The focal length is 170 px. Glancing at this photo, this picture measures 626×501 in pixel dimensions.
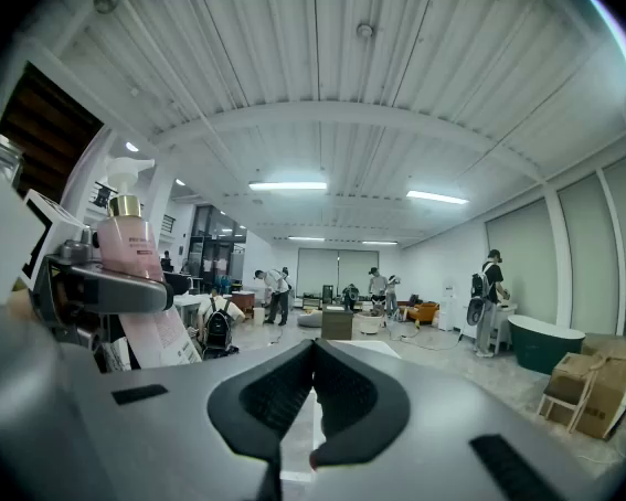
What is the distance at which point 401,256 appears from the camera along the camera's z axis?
19.740ft

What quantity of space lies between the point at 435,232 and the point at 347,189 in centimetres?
327.8

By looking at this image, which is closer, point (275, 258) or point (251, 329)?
point (251, 329)

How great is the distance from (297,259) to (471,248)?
5367mm

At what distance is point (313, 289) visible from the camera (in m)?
5.945

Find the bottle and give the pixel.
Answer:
(131,245)

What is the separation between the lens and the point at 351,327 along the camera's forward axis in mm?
2374

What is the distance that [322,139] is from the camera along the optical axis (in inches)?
73.93

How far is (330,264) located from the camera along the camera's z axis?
19.906 feet

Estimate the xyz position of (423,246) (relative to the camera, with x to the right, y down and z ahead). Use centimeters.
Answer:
(372.3, -16.6, 501.0)

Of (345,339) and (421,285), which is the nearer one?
(345,339)

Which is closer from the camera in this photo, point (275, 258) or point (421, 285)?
point (421, 285)

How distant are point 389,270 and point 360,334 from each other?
332.3cm

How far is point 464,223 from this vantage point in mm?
3219

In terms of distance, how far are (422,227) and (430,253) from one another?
2.991 ft

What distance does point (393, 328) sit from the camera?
389.9cm

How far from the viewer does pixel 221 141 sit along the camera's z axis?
1670 mm

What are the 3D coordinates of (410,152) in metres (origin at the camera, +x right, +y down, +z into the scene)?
(1.282, -1.322, 1.872)
